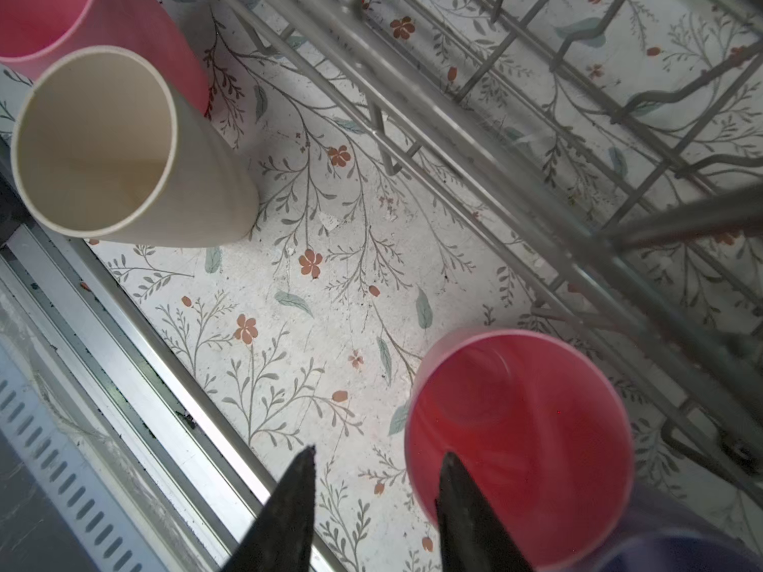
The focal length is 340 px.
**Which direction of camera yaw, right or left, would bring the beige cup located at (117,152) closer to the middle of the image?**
Left.

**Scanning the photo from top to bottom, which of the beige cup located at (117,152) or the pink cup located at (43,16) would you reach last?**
The beige cup.

